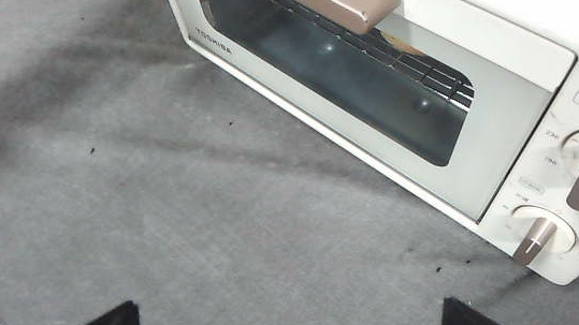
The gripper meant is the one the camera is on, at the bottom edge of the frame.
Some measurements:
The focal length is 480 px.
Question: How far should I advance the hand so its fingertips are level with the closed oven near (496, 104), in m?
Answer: around 0.135 m

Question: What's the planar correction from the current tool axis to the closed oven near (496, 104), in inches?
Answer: right 4.0 in; up 1.1 in

